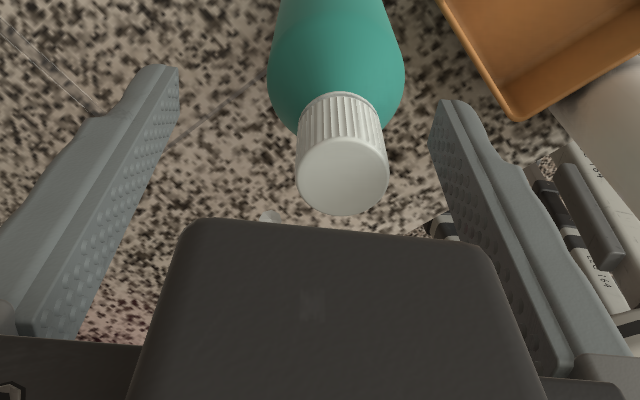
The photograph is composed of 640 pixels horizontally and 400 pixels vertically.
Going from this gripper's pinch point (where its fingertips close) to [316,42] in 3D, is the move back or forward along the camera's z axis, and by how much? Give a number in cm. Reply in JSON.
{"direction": "forward", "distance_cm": 1.9}

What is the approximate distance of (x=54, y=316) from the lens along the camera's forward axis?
3.32 inches

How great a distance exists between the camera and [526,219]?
4.47 inches

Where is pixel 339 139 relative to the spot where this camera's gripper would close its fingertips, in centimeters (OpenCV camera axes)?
(0.9, 1.3, -2.2)

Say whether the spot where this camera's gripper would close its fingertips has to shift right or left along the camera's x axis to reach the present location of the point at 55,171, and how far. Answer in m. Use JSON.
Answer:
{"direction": "left", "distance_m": 0.050}

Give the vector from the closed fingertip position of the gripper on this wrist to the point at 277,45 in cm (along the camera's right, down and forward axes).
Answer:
(-1.3, -2.9, 3.3)

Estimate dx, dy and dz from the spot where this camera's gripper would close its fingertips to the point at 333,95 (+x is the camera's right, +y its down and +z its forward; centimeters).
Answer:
(0.8, -0.4, 0.2)

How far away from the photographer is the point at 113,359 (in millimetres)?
61

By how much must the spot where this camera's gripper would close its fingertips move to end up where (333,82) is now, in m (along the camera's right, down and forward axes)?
(0.008, -0.010, 0.007)

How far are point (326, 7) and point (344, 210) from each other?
8.6 cm

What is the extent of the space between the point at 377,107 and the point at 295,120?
0.029 meters

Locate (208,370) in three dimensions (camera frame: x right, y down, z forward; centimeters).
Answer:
(-0.8, 1.2, 3.7)

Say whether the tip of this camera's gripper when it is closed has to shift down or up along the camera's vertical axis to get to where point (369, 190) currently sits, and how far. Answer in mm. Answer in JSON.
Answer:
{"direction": "down", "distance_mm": 27}

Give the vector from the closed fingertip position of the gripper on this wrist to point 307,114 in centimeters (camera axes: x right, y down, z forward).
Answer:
(0.0, 0.2, 0.0)

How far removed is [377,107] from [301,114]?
2.7 cm

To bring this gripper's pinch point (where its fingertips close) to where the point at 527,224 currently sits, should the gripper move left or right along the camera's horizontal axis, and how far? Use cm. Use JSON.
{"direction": "right", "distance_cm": 4.8}

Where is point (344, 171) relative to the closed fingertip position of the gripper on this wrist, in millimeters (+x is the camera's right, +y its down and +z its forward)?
(11, 21, -16)

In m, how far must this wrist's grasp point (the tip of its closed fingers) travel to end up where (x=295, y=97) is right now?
0.017

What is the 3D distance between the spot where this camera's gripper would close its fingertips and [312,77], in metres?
0.017

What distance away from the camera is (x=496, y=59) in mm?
369
